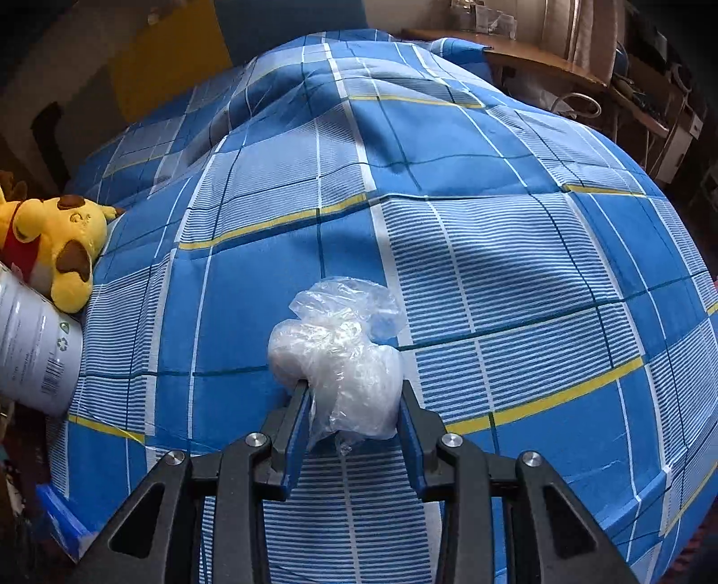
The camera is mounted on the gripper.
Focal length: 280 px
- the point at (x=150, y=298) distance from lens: 188 mm.
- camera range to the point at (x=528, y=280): 143 mm.
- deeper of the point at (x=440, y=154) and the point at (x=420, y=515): The point at (x=440, y=154).
